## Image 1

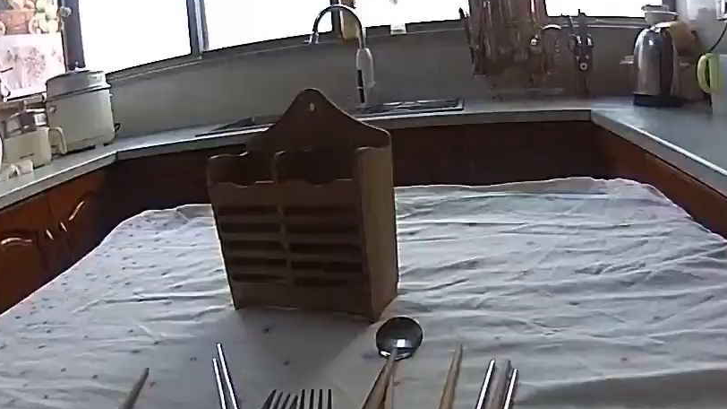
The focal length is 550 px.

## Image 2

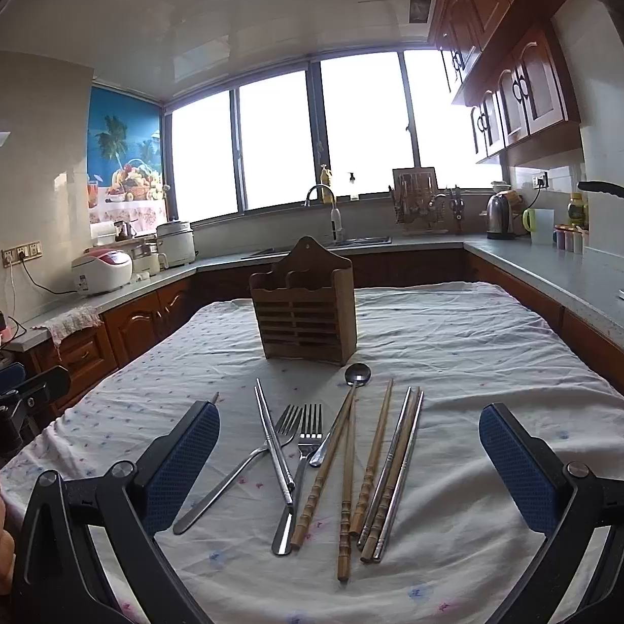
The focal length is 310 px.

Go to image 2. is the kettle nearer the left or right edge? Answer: right
